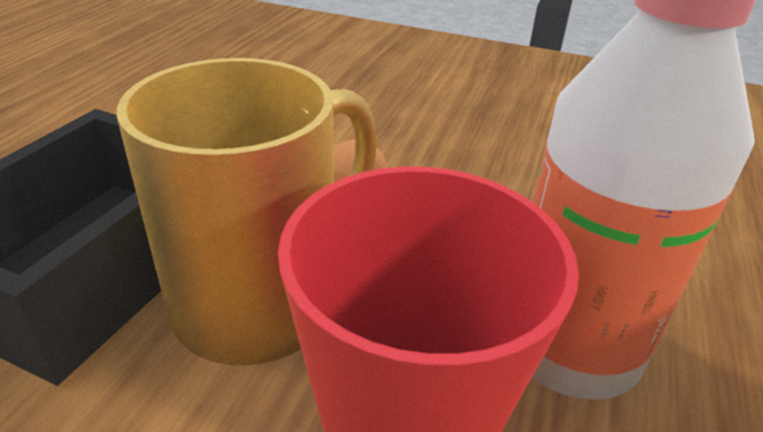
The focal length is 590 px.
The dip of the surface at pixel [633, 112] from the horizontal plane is 61 degrees.
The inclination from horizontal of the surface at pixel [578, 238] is 90 degrees.
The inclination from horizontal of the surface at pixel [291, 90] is 90 degrees.
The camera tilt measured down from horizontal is 37 degrees.
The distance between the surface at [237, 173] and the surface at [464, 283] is 0.084 m.
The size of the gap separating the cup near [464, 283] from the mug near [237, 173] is 0.017 m.
